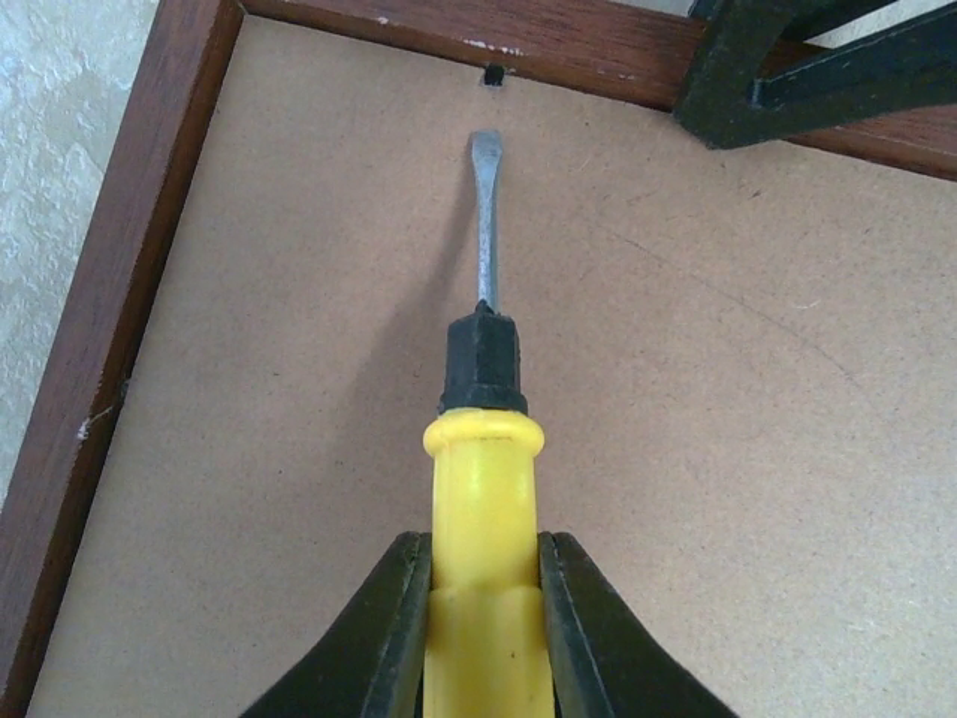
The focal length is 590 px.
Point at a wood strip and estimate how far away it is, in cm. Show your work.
Position in the image: (190, 41)
Edges: (55, 339), (130, 362)
Size in pixels = sqrt((130 - 55)^2 + (362 - 339)^2) = 78 px
Physical size ≈ 1.8 cm
Distance = focal length * physical size / size in pixels = 590 * 1.8 / 78 = 13.6 cm
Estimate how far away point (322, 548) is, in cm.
13.1
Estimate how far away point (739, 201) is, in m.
0.119
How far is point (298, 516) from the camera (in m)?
0.132
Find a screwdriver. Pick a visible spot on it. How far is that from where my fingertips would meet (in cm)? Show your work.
Where the fingertips would meet: pixel (488, 567), depth ≈ 9.5 cm
Screwdriver: pixel (486, 649), depth ≈ 6.8 cm
Ahead = object depth - fingertip depth = 6.8 - 9.5 = -2.7 cm
Right of the fingertips ≈ -0.1 cm
Down from the fingertips ≈ 0.0 cm
Straight-line distance = sqrt(ahead^2 + right^2 + down^2) = sqrt((-2.7)^2 + (-0.1)^2 + 0.0^2) = 2.7 cm
